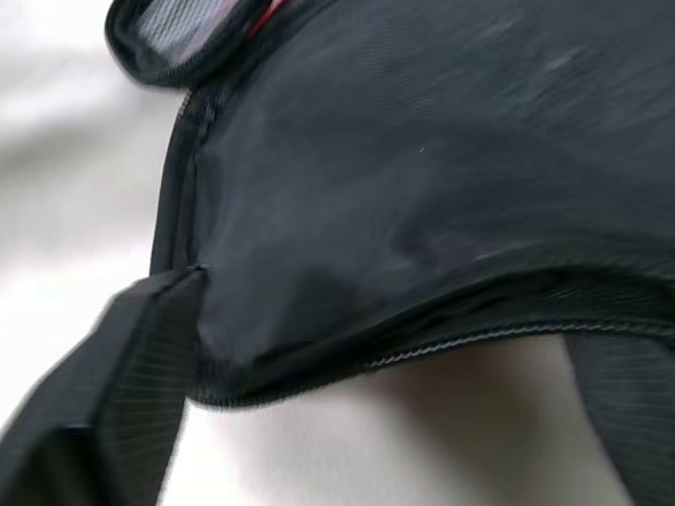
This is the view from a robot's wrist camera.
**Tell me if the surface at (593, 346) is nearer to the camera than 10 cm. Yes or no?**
yes

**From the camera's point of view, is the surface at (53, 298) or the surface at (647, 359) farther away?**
the surface at (53, 298)

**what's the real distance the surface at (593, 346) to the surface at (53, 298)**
18.4 cm

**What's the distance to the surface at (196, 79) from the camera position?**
19.1 cm

